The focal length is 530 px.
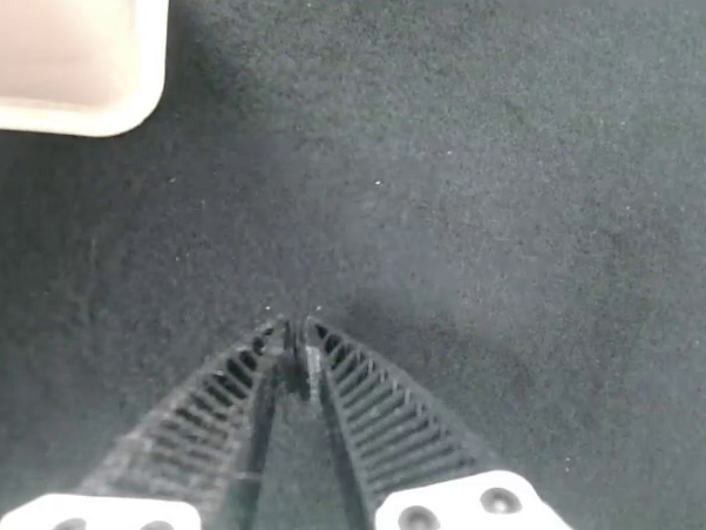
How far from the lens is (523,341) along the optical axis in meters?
0.168

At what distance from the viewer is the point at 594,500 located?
0.166 meters

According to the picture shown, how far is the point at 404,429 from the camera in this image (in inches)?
3.78

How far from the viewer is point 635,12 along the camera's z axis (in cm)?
19.1

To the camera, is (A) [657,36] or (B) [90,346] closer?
(B) [90,346]

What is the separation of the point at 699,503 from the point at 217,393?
16.1cm

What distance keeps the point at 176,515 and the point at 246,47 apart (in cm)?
13.7

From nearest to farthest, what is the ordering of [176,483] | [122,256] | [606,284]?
[176,483], [122,256], [606,284]

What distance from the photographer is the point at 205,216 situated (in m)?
0.157

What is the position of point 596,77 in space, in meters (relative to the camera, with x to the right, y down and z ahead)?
(0.083, -0.064, 0.185)

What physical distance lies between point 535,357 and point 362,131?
0.292 ft

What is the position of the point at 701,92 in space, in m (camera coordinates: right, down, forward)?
(0.123, -0.061, 0.192)

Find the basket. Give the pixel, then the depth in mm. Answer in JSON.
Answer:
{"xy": [63, 61], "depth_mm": 127}

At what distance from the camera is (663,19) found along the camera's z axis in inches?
7.59

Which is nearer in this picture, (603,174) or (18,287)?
(18,287)

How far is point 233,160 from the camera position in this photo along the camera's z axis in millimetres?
160

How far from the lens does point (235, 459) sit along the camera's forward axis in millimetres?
89

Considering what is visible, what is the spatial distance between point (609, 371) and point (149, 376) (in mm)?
140
